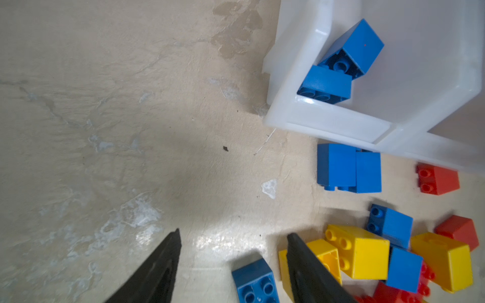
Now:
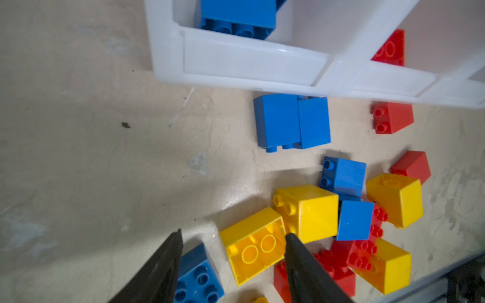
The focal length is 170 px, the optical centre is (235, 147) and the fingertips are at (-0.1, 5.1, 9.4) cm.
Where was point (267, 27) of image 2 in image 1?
[343, 97]
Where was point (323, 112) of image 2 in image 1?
[377, 165]
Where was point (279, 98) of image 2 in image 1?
[342, 147]
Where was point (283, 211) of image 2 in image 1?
[337, 245]
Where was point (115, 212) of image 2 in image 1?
[205, 214]
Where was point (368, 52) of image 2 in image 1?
[426, 126]
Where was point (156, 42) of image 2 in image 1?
[280, 103]
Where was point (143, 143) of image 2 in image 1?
[234, 164]
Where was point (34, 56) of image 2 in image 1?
[181, 94]
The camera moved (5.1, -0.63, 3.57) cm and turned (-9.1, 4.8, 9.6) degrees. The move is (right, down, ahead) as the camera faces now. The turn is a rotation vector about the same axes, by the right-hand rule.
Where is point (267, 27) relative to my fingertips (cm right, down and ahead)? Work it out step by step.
Match in image 1: (343, 97)
Lens distortion: small
Without the rotation = (343, 97) rotated by (9.1, -4.8, -9.6) degrees = (318, 52)
Disparity in x = 318 - 267 = 51 px
Pixels from centre = 318 - 235 = 83 px
Depth = (focal length * move right - pixels from centre * move ahead) / disparity = (170 * 5.1 - 83 * 3.57) / 51 = (867 - 296.31) / 51 = 570.69 / 51 = 11.2 cm
Right of the camera: about 2.1 cm
Down from the camera: about -7.4 cm
Offset = (right, down, depth) - fingertips = (2.1, -7.4, 11.2) - (-0.1, 5.1, 9.4) = (2.2, -12.5, 1.8) cm
Between the fingers? no
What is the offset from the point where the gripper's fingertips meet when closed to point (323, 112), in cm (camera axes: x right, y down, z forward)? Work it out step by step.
Match in image 1: (377, 165)
Lens distortion: small
Without the rotation = (377, 165) rotated by (9.1, -4.8, -9.6) degrees = (354, 116)
Disparity in x = 354 - 323 = 31 px
Pixels from centre = 354 - 235 = 119 px
Depth = (focal length * move right - pixels from centre * move ahead) / disparity = (170 * 5.1 - 119 * 3.57) / 31 = (867 - 424.83) / 31 = 442.17 / 31 = 14.3 cm
Right of the camera: about 7.5 cm
Down from the camera: about -2.7 cm
Offset = (right, down, depth) - fingertips = (7.5, -2.7, 14.3) - (-0.1, 5.1, 9.4) = (7.6, -7.8, 4.9) cm
Between the fingers? no
